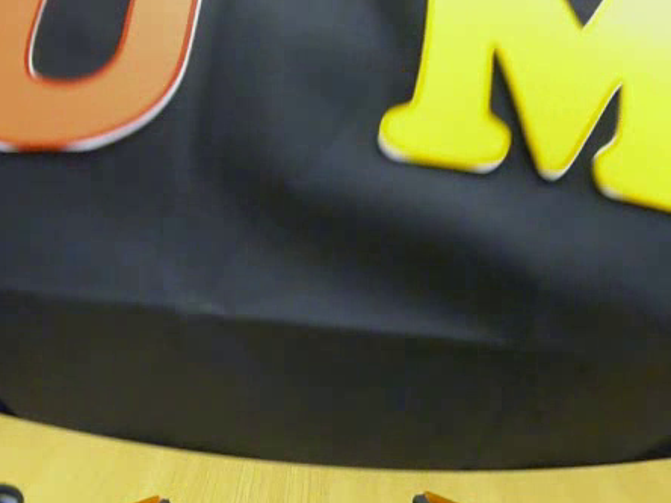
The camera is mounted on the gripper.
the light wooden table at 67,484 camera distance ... 13.6 inches
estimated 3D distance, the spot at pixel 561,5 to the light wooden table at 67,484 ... 27.0 inches
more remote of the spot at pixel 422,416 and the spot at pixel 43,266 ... the spot at pixel 422,416
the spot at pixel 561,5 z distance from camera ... 14.3 inches
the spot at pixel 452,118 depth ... 15.0 inches
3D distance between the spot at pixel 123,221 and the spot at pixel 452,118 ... 11.4 inches
